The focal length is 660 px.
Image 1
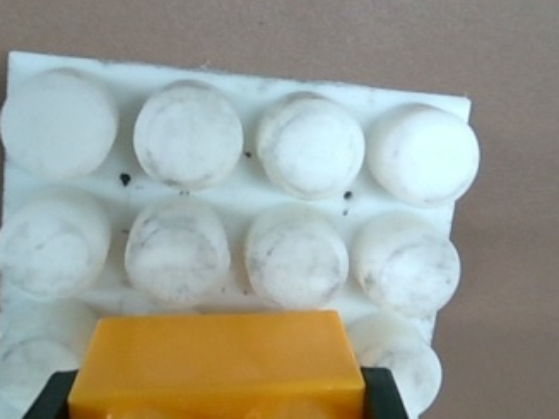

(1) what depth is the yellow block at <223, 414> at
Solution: As far as I can tell, the yellow block at <223, 414> is 13.7 cm from the camera.
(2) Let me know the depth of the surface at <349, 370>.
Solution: The surface at <349, 370> appears at a camera distance of 14.5 cm.
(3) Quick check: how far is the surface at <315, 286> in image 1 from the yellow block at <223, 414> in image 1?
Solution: The yellow block at <223, 414> in image 1 lies at a distance from the surface at <315, 286> in image 1 of about 5.0 cm.
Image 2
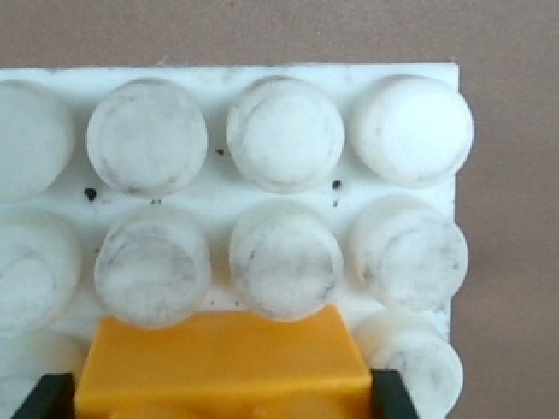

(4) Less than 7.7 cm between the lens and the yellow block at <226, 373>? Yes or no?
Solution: no
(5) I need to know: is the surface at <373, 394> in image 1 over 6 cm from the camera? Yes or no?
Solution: yes
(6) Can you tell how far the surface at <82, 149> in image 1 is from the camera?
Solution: The surface at <82, 149> in image 1 sits 16.0 cm from the camera.
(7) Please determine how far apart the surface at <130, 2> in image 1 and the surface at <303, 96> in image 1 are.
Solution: Going straight from the surface at <130, 2> in image 1 to the surface at <303, 96> in image 1 covers 5.3 cm.
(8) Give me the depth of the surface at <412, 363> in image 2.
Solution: The camera's distance to the surface at <412, 363> in image 2 comes out to 17.3 cm.
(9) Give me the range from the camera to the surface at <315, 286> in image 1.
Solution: The picture puts the surface at <315, 286> in image 1 at a depth of 17.7 cm.
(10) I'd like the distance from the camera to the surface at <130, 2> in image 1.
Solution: The distance from the camera to the surface at <130, 2> in image 1 is 17.3 cm.
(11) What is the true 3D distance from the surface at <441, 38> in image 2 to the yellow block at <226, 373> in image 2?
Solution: distance from the surface at <441, 38> in image 2 to the yellow block at <226, 373> in image 2 is roughly 10.1 cm
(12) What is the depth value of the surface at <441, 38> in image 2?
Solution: The picture puts the surface at <441, 38> in image 2 at a depth of 17.4 cm.
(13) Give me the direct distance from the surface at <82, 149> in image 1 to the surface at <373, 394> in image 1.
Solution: Straight-line distance, the surface at <82, 149> in image 1 to the surface at <373, 394> in image 1: 8.8 cm.
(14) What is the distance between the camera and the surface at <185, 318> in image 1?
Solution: The estimated depth of the surface at <185, 318> in image 1 from the camera is 16.5 cm.
